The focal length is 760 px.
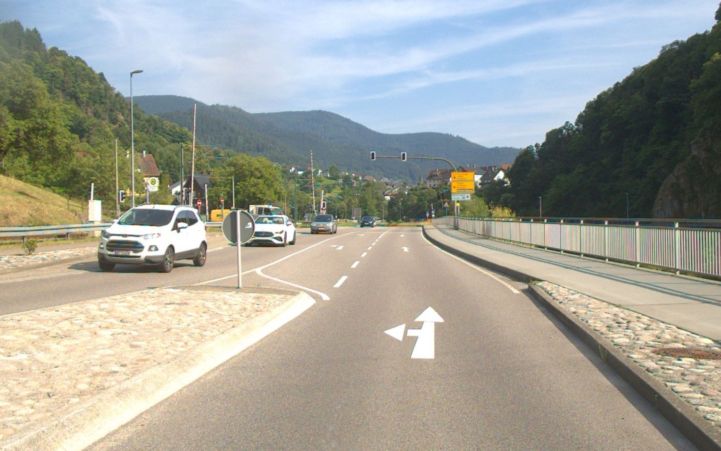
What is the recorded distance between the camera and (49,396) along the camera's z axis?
5.53m

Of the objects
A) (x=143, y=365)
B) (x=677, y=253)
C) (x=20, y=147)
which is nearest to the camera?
(x=143, y=365)

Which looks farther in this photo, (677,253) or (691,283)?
(677,253)

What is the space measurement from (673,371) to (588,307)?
467cm

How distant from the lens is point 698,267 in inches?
630

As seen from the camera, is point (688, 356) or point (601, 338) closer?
point (688, 356)

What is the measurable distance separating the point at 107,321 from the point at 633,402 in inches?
231

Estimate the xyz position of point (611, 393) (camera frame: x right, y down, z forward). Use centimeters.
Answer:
(221, 141, 666)

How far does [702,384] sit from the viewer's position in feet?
20.8

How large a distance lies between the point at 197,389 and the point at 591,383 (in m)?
3.58

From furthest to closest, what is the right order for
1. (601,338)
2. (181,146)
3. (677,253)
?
(181,146) → (677,253) → (601,338)

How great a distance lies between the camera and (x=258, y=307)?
36.2 ft

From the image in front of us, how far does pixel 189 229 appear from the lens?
66.9 feet

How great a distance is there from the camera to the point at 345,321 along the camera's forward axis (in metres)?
10.7

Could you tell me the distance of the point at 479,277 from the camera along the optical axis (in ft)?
62.9

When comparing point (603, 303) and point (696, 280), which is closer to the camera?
point (603, 303)

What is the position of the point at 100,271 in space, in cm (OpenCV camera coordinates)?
(-631, 107, 1864)

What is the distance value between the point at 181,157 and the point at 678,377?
215 feet

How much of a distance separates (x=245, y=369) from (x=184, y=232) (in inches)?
525

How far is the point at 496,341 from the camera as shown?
30.9ft

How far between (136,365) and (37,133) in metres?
54.0

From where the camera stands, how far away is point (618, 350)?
315 inches

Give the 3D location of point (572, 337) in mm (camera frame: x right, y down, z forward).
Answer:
(2728, 1378, 9783)
